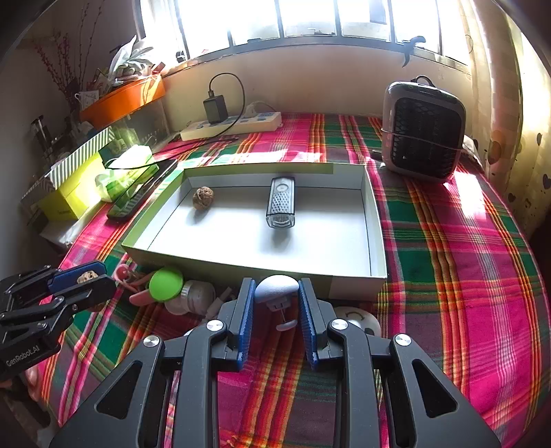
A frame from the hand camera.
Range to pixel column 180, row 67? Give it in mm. Around 442 mm.
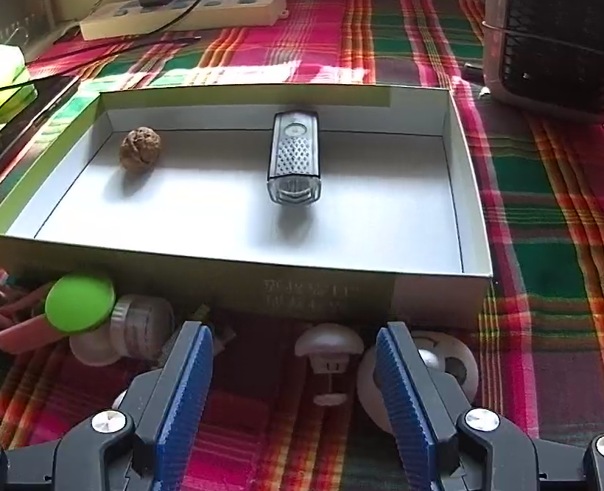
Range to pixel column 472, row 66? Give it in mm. Around 337 mm.
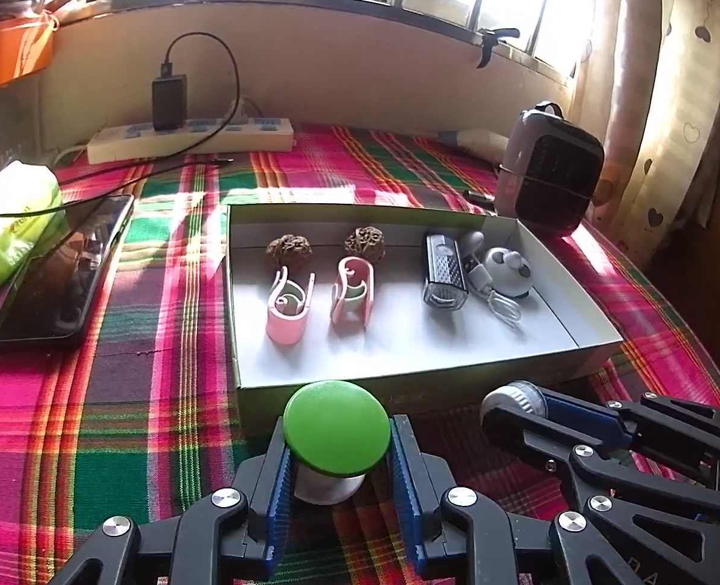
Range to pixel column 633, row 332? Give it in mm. Around 286 mm.
